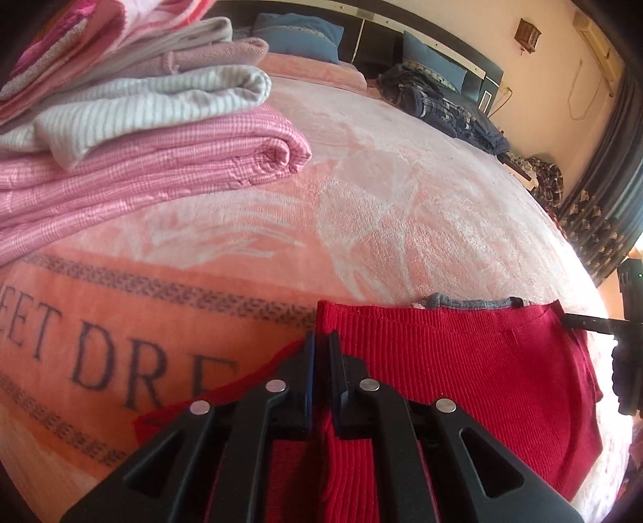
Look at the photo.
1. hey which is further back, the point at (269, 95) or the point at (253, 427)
The point at (269, 95)
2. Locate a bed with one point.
(402, 201)
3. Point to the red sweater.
(462, 362)
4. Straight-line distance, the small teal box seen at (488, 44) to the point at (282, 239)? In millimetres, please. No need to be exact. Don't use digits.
No small teal box visible
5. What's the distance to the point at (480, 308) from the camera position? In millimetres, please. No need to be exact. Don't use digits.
One hundred ninety millimetres
